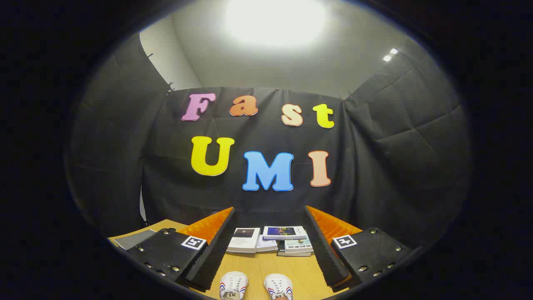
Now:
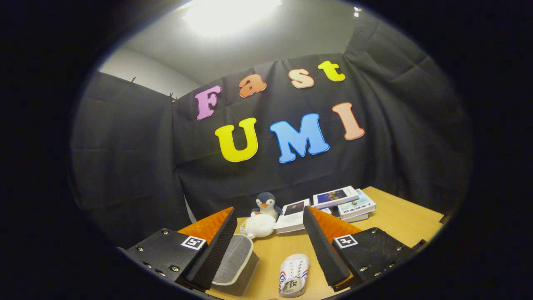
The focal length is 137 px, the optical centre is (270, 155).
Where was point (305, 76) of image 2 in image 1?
[297, 113]
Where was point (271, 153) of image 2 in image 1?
[237, 178]
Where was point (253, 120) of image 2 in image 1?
[231, 141]
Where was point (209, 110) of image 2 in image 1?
[195, 115]
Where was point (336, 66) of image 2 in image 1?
[330, 112]
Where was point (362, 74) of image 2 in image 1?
[351, 126]
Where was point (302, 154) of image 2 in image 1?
[265, 187]
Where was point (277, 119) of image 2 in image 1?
[254, 148]
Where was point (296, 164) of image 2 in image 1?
[257, 194]
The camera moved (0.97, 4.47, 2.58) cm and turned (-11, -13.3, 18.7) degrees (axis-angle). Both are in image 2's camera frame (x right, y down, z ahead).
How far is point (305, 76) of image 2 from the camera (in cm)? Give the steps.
Same point in image 1: (297, 113)
Lens distortion: too large to triangulate
Estimated depth ≈ 89.3 cm
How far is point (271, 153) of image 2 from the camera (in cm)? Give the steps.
Same point in image 1: (237, 178)
Lens distortion: small
Corrected for the turn = (237, 178) rotated by (11, 13.3, -18.7) degrees = (274, 156)
Shift in x = 274 − 271 = 3 px, too small to triangulate
Estimated depth ≈ 93.3 cm
